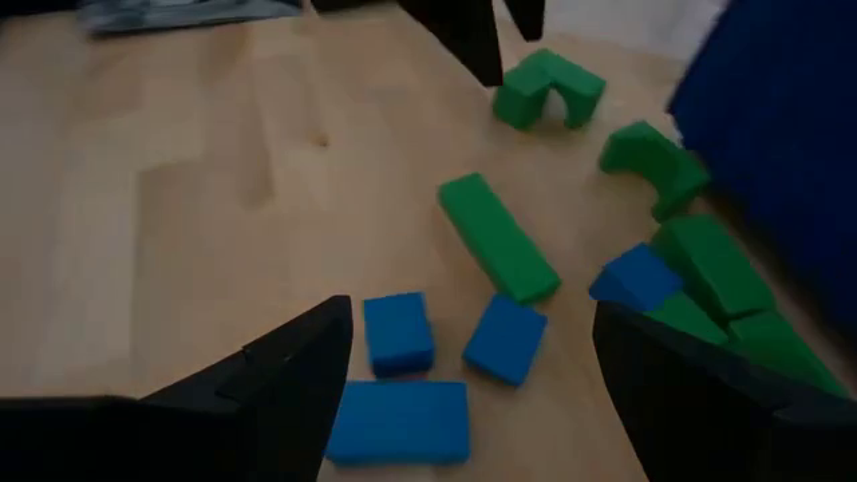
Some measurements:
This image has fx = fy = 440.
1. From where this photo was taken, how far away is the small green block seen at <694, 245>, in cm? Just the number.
23.5
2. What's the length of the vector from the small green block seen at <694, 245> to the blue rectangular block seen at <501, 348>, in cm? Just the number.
12.4
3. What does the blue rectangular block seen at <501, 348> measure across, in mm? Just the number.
29
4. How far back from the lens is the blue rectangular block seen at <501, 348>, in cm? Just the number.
20.5
